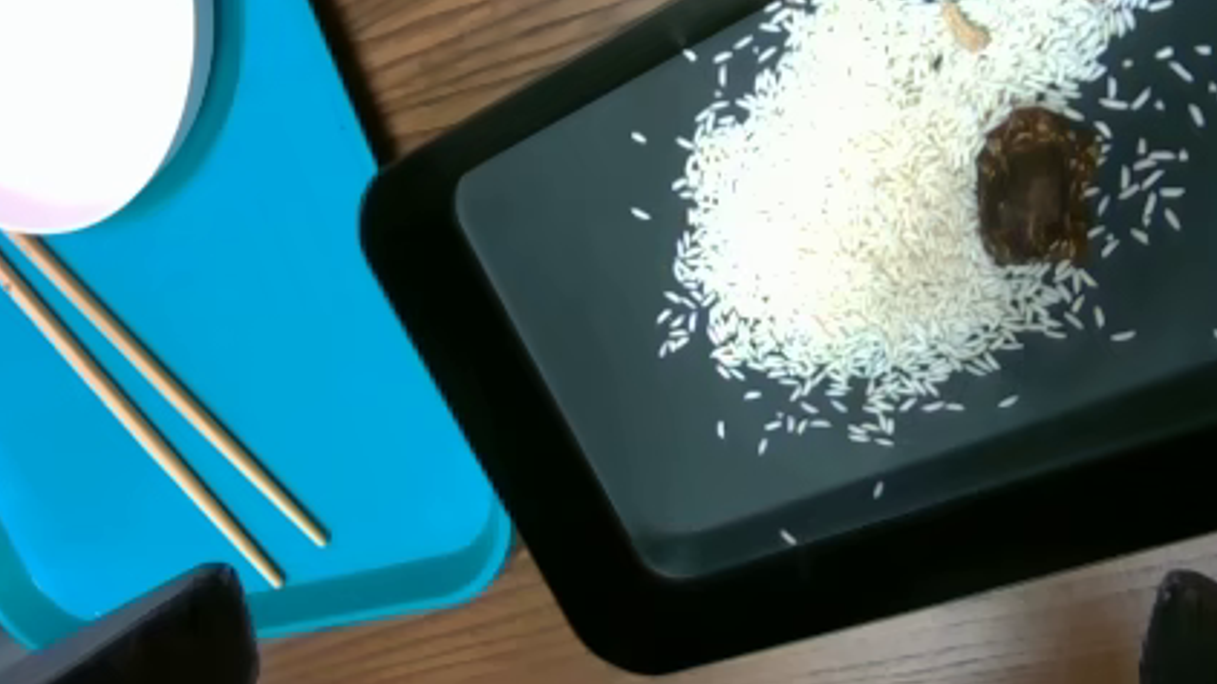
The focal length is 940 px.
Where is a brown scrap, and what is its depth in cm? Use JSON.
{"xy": [1036, 163], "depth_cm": 26.0}
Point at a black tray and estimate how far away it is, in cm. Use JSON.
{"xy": [1172, 437], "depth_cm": 27.4}
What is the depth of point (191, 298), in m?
0.369
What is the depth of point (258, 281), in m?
0.357
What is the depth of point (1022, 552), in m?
0.275
